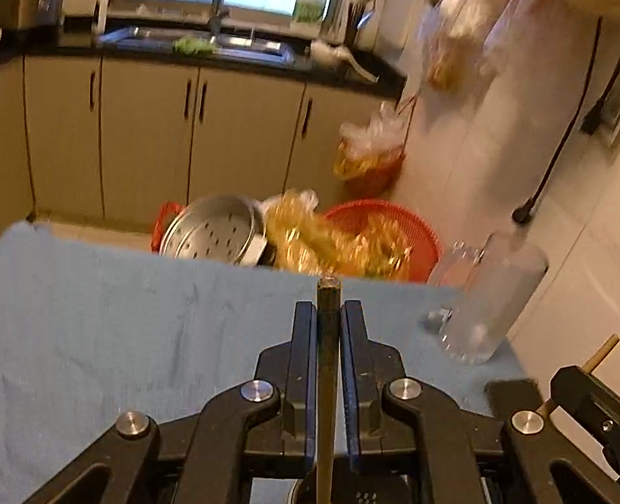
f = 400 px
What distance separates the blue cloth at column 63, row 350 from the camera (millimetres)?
332 millimetres.

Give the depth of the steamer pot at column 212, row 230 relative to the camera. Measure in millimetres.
861 millimetres.

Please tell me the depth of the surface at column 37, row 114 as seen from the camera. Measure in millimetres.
1180 millimetres.

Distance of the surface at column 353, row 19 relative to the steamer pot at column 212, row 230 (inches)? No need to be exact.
46 inches.

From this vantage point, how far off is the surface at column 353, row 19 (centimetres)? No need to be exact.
145 centimetres.

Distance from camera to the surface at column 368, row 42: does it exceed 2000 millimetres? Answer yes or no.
No.

